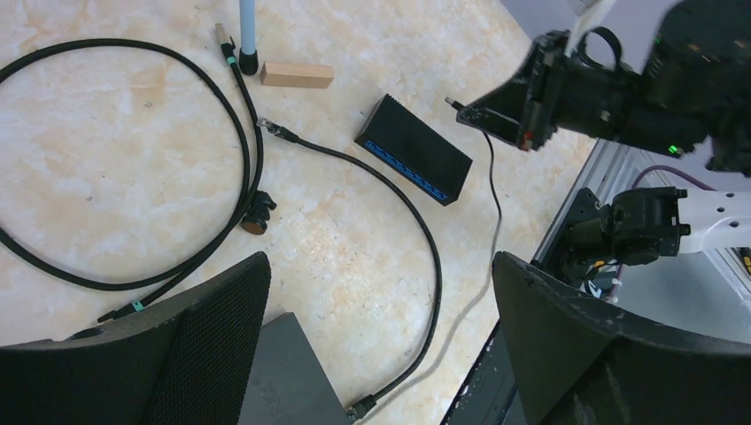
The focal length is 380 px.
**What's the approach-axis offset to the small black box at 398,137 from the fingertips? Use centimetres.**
27.4 cm.

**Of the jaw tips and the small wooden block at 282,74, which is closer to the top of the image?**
The small wooden block at 282,74.

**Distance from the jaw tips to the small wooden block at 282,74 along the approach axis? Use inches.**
11.3 in.

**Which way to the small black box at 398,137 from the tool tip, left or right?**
Right.

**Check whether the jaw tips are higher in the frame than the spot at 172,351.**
Yes.

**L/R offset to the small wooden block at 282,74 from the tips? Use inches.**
Left: 4.1 in.

